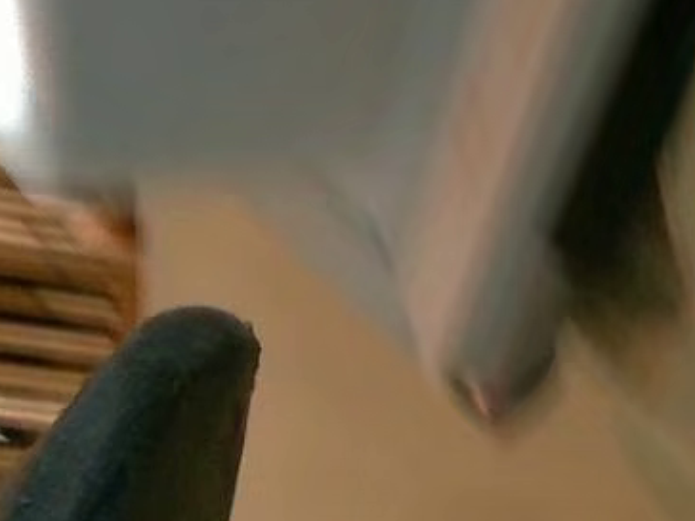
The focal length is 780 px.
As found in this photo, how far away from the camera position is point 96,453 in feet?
0.219

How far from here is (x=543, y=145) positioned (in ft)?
0.345

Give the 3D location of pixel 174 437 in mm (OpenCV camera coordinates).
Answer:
(-16, 16, 73)

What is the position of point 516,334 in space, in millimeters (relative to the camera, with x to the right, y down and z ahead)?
(29, 13, 130)

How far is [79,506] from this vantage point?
62mm

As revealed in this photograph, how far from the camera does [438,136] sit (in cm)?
11.7

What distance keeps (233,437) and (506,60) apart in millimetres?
60

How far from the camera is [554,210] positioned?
0.113 m

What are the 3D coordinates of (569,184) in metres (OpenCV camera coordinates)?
(0.032, -0.011, 0.109)

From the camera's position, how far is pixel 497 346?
13.2 cm

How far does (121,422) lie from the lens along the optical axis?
7.0 centimetres

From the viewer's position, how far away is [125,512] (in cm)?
6.4

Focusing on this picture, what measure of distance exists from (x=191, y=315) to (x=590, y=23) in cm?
6.0

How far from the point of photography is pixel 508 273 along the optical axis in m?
0.120
